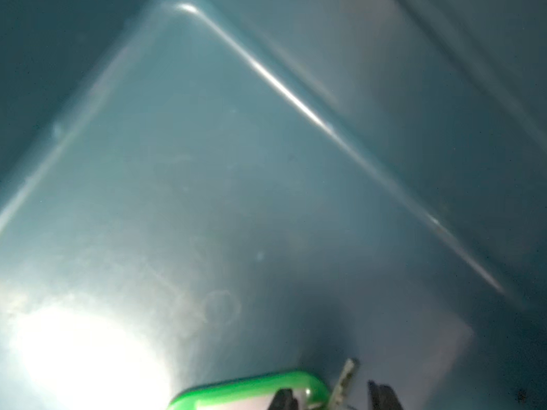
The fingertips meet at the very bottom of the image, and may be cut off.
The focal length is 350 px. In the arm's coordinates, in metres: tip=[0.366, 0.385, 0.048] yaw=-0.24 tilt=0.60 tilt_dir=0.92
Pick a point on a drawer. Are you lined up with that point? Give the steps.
Drawer: pixel (185, 156)
Where the gripper would land if it went straight down: (298, 376)
Gap right in the image ≈ -0.037 m
Gap up in the image ≈ 0.065 m
Image right, in the arm's axes = (cos(yaw), sin(yaw)) = (cos(-0.24), sin(-0.24)) = (0.971, -0.238)
Image up, in the arm's axes = (-sin(yaw), cos(yaw)) = (0.238, 0.971)
Move = gap right × image right + gap up × image up = -0.037 × (0.971, -0.238) + 0.065 × (0.238, 0.971) = (-0.020, 0.072) m
Target = tip + move = (0.366, 0.385) + (-0.020, 0.072) = (0.346, 0.457) m
Length of the move = √((-0.020)² + 0.072²) = 0.075 m
Lined up (within 0.02 m)? 0.075 ≥ 0.02, so no
